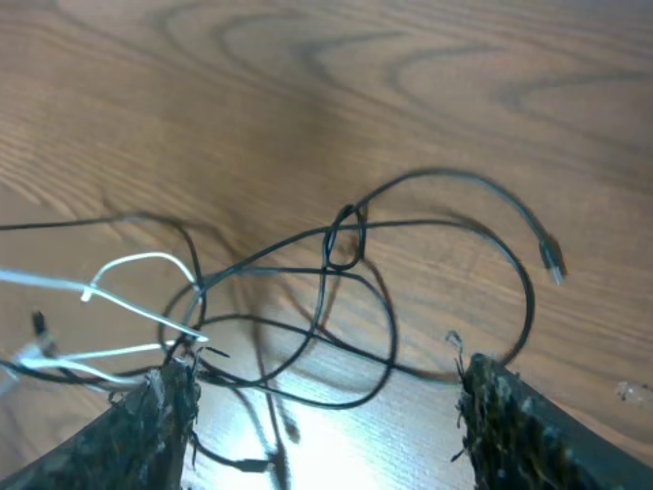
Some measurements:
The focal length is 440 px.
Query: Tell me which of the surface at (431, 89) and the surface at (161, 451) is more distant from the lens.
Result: The surface at (431, 89).
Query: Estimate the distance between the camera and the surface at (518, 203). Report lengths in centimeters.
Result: Approximately 36.7 cm.
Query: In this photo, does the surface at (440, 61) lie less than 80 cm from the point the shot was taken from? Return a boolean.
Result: True
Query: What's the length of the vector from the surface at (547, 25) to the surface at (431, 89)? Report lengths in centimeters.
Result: Approximately 10.8 cm.
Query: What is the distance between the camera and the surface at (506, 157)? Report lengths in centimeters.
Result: Approximately 37.5 cm.
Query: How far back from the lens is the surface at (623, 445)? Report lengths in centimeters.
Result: Approximately 32.3 cm.
